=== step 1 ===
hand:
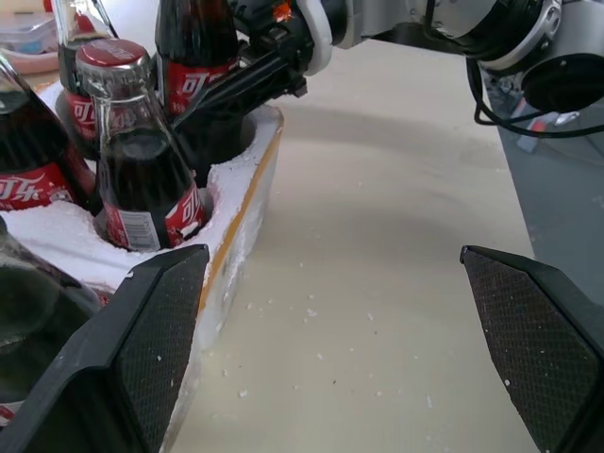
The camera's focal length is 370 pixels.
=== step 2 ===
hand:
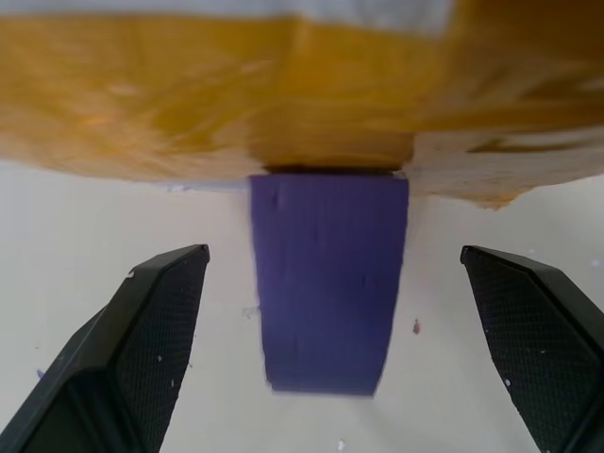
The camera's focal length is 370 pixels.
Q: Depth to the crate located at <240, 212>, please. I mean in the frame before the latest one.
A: Roughly 0.216 m
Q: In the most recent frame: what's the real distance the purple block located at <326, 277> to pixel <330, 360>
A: Roughly 0.022 m
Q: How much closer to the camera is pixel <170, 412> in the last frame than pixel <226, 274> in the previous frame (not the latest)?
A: 0.159 m
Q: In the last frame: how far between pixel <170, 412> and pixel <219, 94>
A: Roughly 0.063 m
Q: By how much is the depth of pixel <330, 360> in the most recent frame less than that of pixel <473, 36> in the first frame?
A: 0.177 m
